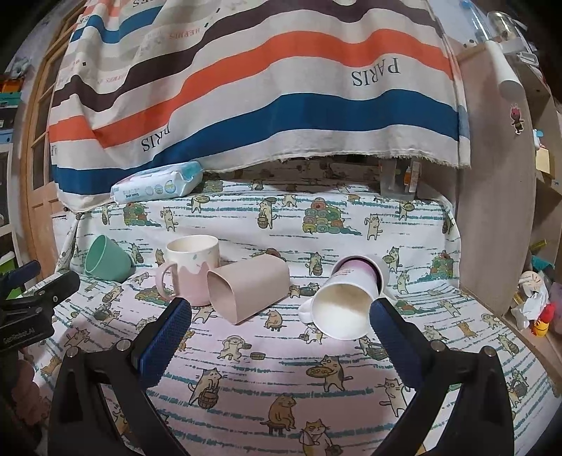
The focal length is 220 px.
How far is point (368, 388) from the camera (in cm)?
15.7
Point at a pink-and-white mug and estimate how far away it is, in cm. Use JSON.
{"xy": [191, 268], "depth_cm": 27.3}
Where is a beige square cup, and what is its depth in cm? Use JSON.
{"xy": [246, 288], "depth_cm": 25.8}
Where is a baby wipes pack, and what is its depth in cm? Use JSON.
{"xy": [158, 184], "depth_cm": 36.6}
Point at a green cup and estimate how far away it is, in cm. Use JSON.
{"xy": [105, 261], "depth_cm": 32.8}
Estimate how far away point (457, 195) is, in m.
0.34
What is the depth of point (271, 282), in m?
0.29
